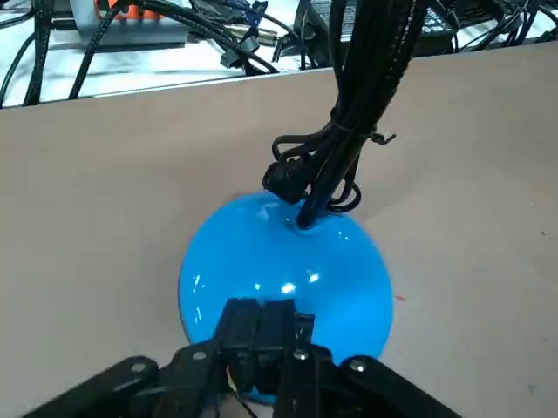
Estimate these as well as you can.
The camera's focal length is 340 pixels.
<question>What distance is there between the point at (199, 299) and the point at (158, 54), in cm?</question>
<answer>24.5</answer>
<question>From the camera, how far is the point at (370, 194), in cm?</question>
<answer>28.0</answer>
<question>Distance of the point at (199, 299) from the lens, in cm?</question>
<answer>20.0</answer>
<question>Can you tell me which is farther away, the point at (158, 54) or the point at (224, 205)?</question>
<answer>point at (158, 54)</answer>
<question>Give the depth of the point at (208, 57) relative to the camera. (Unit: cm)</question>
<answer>33.2</answer>
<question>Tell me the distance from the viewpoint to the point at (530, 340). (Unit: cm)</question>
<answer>24.3</answer>
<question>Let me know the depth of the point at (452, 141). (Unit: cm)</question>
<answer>33.8</answer>
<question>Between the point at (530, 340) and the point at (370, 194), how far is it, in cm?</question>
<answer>15.6</answer>
